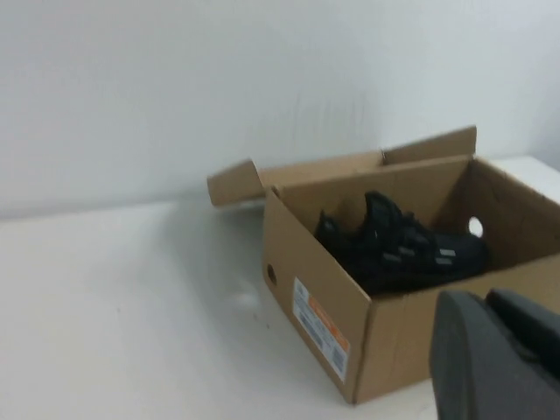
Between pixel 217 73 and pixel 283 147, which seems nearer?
pixel 217 73

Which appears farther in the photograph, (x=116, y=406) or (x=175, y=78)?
(x=175, y=78)

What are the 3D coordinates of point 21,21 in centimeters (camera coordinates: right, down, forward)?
(-29.3, -23.0, 61.4)

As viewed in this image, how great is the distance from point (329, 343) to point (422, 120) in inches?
21.02

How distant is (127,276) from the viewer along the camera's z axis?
658mm

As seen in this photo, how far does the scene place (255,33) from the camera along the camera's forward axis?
2.384 feet

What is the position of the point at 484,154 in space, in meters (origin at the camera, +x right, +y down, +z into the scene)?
(0.396, -0.129, 1.023)

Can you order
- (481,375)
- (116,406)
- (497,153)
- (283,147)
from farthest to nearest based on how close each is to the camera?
(497,153), (283,147), (116,406), (481,375)

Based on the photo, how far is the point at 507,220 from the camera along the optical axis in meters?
0.682

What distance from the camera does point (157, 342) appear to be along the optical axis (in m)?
0.568

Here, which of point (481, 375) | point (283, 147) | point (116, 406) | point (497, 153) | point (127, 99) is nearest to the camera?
point (481, 375)

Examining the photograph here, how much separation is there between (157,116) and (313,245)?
1.120 feet

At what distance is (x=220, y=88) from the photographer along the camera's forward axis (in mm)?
750

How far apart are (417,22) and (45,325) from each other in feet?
2.190

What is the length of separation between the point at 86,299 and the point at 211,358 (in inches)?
6.79

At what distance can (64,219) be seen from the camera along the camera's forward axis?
0.755 m

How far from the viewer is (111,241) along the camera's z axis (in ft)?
2.358

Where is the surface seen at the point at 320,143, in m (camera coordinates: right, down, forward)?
(0.071, -0.129, 0.864)

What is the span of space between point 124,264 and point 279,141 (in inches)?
12.21

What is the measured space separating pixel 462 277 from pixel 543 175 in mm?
474

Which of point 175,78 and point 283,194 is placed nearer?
point 283,194

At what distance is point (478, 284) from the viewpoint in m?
0.485

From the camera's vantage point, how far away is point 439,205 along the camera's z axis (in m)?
0.727
